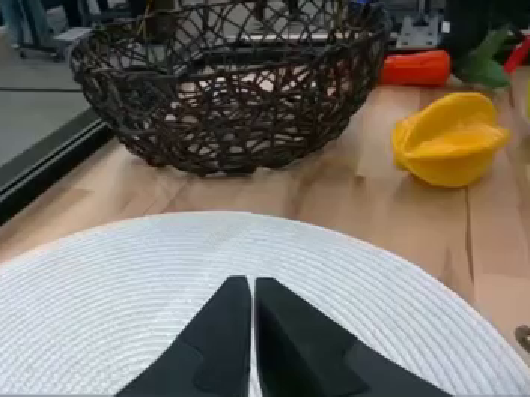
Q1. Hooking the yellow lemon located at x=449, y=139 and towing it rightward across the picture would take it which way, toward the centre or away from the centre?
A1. away from the centre

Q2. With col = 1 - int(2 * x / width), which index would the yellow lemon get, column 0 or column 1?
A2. column 0

